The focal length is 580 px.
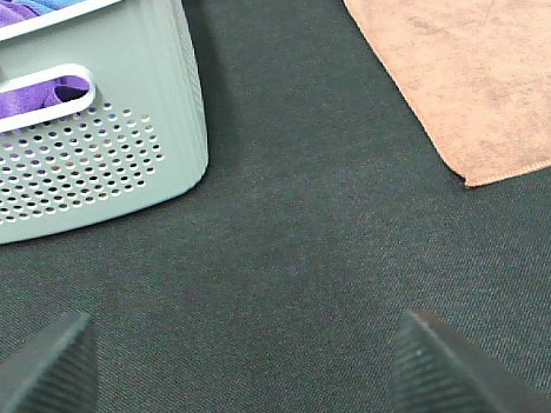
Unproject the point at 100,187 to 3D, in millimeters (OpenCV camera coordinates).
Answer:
(-132, -14, 433)

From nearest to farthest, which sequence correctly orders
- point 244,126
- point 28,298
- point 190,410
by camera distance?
point 190,410 < point 28,298 < point 244,126

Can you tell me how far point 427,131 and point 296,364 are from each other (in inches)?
9.20

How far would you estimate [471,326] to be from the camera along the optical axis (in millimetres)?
387

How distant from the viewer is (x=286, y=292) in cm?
41.4

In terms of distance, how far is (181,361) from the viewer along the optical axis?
38.9 cm

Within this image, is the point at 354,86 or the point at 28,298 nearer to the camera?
the point at 28,298

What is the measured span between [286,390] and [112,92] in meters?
0.221

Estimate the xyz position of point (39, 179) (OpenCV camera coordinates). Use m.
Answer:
(-0.170, -0.020, 0.412)

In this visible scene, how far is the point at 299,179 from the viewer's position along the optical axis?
0.479 meters

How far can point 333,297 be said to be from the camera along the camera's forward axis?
0.409m

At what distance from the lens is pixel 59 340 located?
10.0 cm

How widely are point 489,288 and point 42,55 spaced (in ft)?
1.057

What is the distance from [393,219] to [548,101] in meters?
0.180

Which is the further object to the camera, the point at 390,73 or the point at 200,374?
the point at 390,73

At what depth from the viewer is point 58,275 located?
1.451 feet

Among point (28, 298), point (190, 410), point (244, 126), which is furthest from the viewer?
point (244, 126)

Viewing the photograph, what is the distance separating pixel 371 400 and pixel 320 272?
96mm

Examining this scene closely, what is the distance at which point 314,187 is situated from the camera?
472 millimetres

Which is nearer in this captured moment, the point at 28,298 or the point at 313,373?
the point at 313,373

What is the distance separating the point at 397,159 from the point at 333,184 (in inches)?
2.26

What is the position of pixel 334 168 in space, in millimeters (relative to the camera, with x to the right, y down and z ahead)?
(49, -31, 483)

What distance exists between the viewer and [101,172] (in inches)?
16.61
